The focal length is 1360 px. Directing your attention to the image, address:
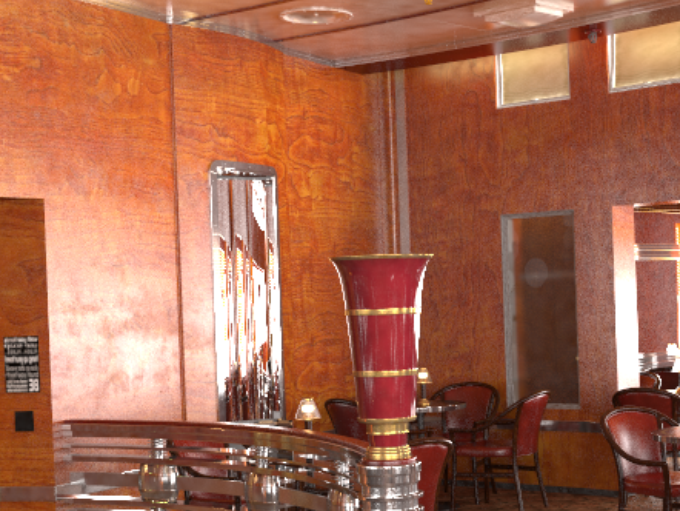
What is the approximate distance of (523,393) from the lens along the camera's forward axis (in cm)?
1003

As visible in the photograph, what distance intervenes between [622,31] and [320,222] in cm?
252

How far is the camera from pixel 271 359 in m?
9.14

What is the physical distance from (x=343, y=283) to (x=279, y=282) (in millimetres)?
4106

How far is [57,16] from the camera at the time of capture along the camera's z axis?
7615 mm

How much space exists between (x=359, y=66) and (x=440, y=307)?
1919mm

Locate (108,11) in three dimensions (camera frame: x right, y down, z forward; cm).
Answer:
(-129, -137, 797)

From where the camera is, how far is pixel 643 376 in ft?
32.4

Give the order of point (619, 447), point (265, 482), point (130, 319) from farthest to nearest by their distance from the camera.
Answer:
point (130, 319), point (619, 447), point (265, 482)

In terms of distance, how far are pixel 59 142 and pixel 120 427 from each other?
1571 millimetres

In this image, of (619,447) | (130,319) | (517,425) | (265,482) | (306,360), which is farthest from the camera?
(306,360)

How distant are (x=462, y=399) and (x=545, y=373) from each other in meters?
0.65

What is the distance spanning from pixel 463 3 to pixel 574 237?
2235mm

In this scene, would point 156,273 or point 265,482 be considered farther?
point 156,273

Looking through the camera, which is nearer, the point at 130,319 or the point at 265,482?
the point at 265,482

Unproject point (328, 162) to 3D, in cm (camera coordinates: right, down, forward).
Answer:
(-8, -67, 995)

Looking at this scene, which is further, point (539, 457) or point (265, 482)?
point (539, 457)

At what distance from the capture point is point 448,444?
20.9 feet

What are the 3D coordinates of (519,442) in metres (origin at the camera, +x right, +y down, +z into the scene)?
(1.18, 1.23, 8.89)

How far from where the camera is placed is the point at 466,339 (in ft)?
33.9

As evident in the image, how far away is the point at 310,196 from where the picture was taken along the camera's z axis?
972 cm

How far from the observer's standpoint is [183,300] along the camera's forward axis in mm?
8389

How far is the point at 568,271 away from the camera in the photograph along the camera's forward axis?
976 cm
